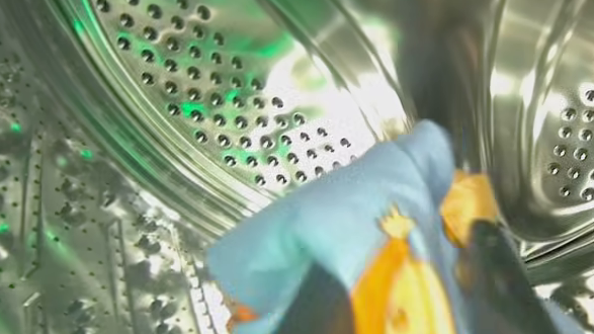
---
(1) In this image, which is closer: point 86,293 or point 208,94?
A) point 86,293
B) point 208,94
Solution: A)
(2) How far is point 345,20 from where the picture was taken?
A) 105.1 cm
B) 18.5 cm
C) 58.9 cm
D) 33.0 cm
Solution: D)
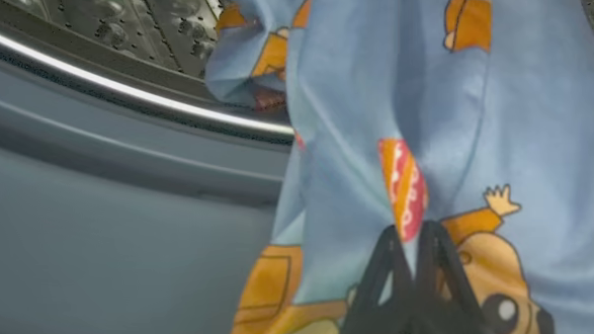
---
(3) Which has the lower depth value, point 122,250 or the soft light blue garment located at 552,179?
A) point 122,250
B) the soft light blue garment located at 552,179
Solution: B)
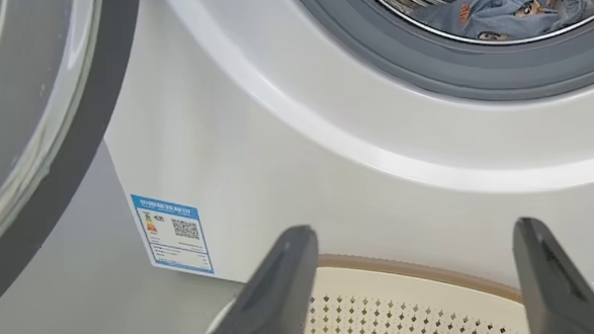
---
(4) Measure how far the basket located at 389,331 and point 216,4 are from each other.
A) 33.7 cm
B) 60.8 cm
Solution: A)
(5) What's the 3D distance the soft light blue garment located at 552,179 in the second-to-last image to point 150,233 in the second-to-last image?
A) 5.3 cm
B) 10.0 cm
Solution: B)
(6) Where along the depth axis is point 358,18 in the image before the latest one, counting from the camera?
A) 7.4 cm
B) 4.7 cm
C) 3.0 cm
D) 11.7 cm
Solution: D)
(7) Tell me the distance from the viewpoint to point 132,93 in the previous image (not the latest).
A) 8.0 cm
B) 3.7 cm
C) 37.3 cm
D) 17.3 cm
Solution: D)
